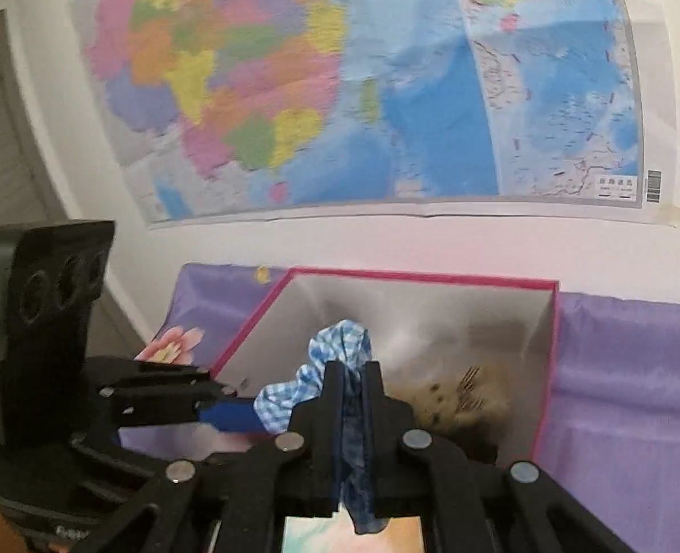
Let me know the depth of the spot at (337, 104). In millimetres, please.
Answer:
Looks like 320 millimetres.
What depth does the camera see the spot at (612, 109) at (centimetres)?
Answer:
The camera is 18.2 centimetres from the spot at (612, 109).
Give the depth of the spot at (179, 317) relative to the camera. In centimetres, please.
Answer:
The camera is 63.8 centimetres from the spot at (179, 317).
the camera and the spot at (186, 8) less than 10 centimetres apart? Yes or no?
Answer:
No.
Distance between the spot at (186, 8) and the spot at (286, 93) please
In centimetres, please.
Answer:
Approximately 21.5 centimetres.
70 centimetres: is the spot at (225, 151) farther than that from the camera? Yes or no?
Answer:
No.
